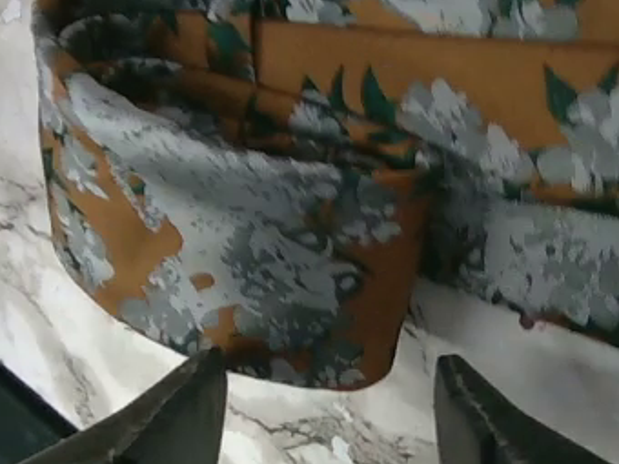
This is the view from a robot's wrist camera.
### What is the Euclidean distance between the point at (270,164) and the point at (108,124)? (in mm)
approx 32 millimeters

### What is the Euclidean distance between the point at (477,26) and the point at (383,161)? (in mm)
approx 34 millimeters

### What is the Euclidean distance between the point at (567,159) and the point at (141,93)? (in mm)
approx 102 millimeters

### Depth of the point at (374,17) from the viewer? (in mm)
159 millimeters.

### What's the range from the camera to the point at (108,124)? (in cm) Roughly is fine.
I'd estimate 14 centimeters.

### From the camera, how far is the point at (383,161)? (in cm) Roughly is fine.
Depth: 16 centimeters.

